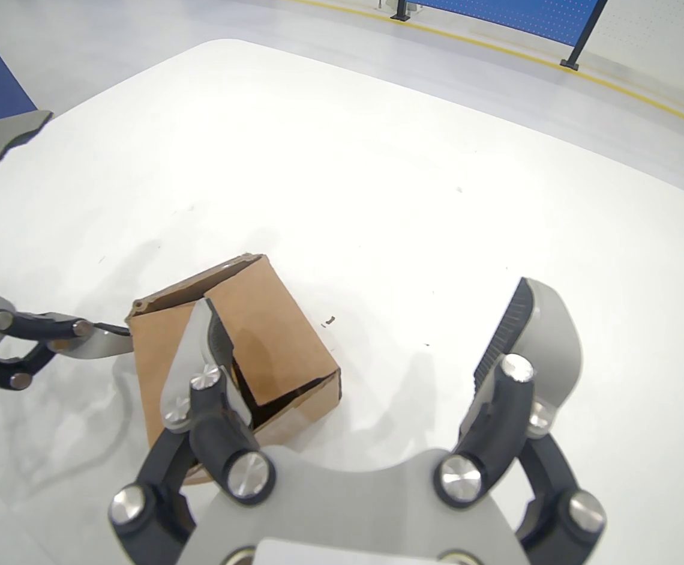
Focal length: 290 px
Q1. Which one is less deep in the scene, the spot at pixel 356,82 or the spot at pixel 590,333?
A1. the spot at pixel 590,333

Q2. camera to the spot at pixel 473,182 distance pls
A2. about 323 millimetres

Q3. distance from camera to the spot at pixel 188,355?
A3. about 91 millimetres

